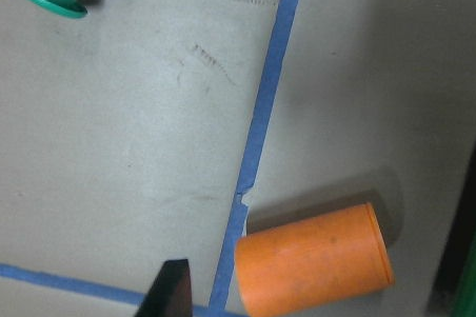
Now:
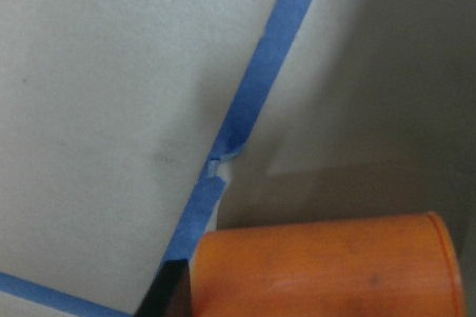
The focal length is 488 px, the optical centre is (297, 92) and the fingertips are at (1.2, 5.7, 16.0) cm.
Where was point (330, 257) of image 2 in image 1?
[308, 233]
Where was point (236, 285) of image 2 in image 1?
[258, 258]
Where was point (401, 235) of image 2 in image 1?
[347, 214]
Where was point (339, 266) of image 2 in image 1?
[314, 236]
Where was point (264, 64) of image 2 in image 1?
[257, 134]
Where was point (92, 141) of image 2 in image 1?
[168, 194]
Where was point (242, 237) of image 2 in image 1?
[259, 234]
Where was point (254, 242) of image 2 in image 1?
[266, 235]
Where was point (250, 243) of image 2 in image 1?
[264, 236]
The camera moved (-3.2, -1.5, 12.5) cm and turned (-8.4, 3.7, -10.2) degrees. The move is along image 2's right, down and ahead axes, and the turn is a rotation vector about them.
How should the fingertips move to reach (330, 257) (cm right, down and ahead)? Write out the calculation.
Same point in image 1: (308, 233)
Lens distortion: small
Corrected for the turn = (308, 233) rotated by (8.4, -3.7, 10.2) degrees = (259, 156)
Disparity in y = 156 − 257 = -101 px
Pixels from centre = 156 − 92 = 64 px
Depth = (focal length × move down − pixels from centre × move ahead) / disparity = (488 × (-1.5) − 64 × 12.5) / (-101) = (-732 − 800) / (-101) = -1532 / (-101) = 15.2 cm
Right of the camera = (x − centre x) × depth / focal length = (330 − 297) × 15.2 / 488 = 1.0 cm
Down from the camera = (y − centre y) × depth / focal length = (257 − 92) × 15.2 / 488 = 5.1 cm
Offset = (right, down, depth) − fingertips = (1.0, 5.1, 15.2) − (1.2, 5.7, 16.0) = (-0.2, -0.6, -0.8) cm
Between the fingers? yes
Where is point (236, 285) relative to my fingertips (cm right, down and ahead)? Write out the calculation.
Same point in image 1: (258, 258)
Lens distortion: small
Corrected for the turn = (258, 258) rotated by (8.4, -3.7, 10.2) degrees = (206, 171)
Disparity in y = 171 − 285 = -114 px
Pixels from centre = 171 − 92 = 79 px
Depth = (focal length × move down − pixels from centre × move ahead) / disparity = (488 × (-1.5) − 79 × 12.5) / (-114) = (-732 − 987.5) / (-114) = -1719.5 / (-114) = 15.1 cm
Right of the camera = (x − centre x) × depth / focal length = (236 − 297) × 15.1 / 488 = -1.9 cm
Down from the camera = (y − centre y) × depth / focal length = (285 − 92) × 15.1 / 488 = 6.0 cm
Offset = (right, down, depth) − fingertips = (-1.9, 6.0, 15.1) − (1.2, 5.7, 16.0) = (-3.1, 0.3, -0.9) cm
Between the fingers? maybe
